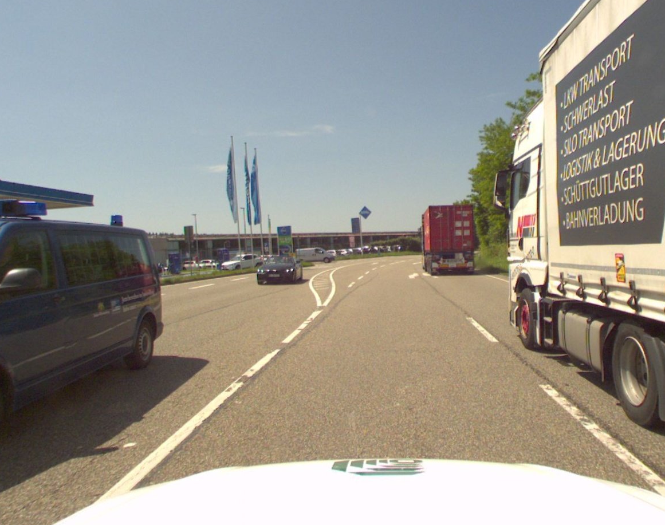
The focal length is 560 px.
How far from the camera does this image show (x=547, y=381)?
633cm

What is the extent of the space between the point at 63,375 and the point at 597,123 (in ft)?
18.6

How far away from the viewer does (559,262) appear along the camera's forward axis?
6.55m

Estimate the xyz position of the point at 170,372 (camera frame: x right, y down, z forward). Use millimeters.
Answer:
(-2030, 1380, 7313)

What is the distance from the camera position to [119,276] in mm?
6913

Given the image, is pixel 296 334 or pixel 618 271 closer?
pixel 618 271

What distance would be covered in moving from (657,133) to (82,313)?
5.61 metres

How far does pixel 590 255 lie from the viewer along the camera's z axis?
5305 millimetres

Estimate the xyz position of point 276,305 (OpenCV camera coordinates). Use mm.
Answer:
(-1530, 1213, 16182)

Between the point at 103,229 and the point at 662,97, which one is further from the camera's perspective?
the point at 103,229

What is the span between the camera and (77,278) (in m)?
5.52

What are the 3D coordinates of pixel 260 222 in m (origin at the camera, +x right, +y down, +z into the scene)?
(-5.78, -3.30, 46.72)

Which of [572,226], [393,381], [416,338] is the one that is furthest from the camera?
[416,338]

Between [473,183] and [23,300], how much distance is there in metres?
55.6

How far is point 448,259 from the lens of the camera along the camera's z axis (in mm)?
29869

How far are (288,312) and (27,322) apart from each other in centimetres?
926

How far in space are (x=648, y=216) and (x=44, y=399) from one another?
5438 mm

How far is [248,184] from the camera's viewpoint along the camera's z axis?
44.1m

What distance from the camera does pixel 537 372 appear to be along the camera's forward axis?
6.87 metres

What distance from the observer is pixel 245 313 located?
14323 millimetres

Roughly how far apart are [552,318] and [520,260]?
159 cm

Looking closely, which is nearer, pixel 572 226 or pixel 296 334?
pixel 572 226

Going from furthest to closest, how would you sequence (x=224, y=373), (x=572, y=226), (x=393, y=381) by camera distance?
1. (x=224, y=373)
2. (x=393, y=381)
3. (x=572, y=226)
